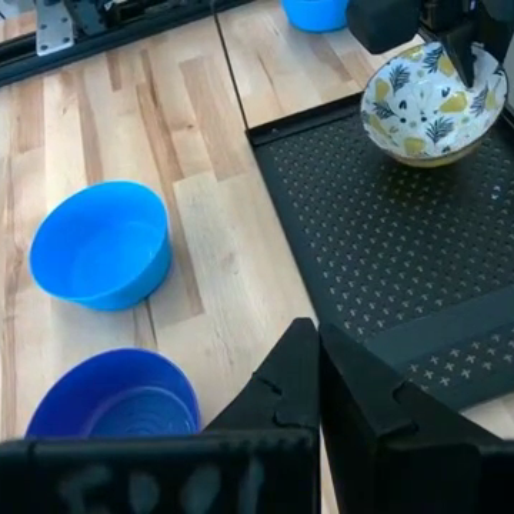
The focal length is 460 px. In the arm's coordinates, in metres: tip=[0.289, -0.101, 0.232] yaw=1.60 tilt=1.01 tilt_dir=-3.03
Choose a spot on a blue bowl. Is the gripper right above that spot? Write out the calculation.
Blue bowl: at (99, 259)
Spot straight below the gripper: (348, 511)
Gap right in the image ≈ -0.207 m
Gap up in the image ≈ 0.209 m
Image right, in the arm's axes = (cos(yaw), sin(yaw)) = (cos(1.60), sin(1.60)) = (-0.029, 1.000)
Image up, in the arm's axes = (-sin(yaw), cos(yaw)) = (-1.000, -0.029)
Move = gap right × image right + gap up × image up = -0.207 × (-0.029, 1.000) + 0.209 × (-1.000, -0.029) = (-0.203, -0.213) m
Goal = tip + move = (0.289, -0.101) + (-0.203, -0.213) = (0.086, -0.314) m
Distance to move = √((-0.203)² + (-0.213)²) = 0.294 m
Lined up (within 0.02 m)? 0.294 ≥ 0.02, so no
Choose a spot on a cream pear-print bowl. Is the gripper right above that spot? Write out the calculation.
Cream pear-print bowl: at (429, 116)
Spot straight below the gripper: (348, 511)
Gap right in the image ≈ 0.104 m
Gap up in the image ≈ 0.311 m
Image right, in the arm's axes = (cos(yaw), sin(yaw)) = (cos(1.60), sin(1.60)) = (-0.029, 1.000)
Image up, in the arm's axes = (-sin(yaw), cos(yaw)) = (-1.000, -0.029)
Move = gap right × image right + gap up × image up = 0.104 × (-0.029, 1.000) + 0.311 × (-1.000, -0.029) = (-0.314, 0.095) m
Goal = tip + move = (0.289, -0.101) + (-0.314, 0.095) = (-0.025, -0.006) m
Distance to move = √((-0.314)² + 0.095²) = 0.328 m
Lined up (within 0.02 m)? 0.328 ≥ 0.02, so no
